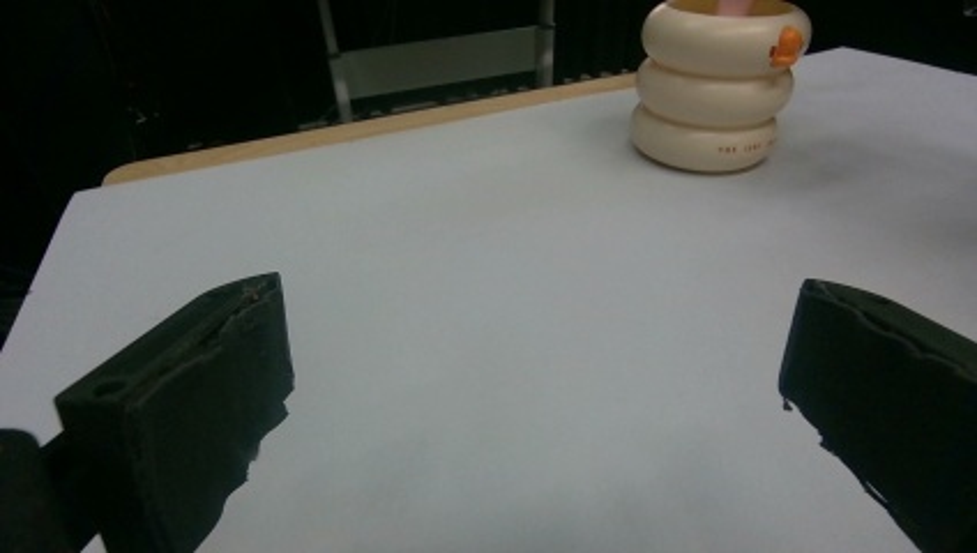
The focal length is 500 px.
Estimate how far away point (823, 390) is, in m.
0.08
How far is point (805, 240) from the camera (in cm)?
28.2
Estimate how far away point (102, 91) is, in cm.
112.5
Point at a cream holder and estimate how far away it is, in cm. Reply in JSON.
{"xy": [713, 72], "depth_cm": 30.8}
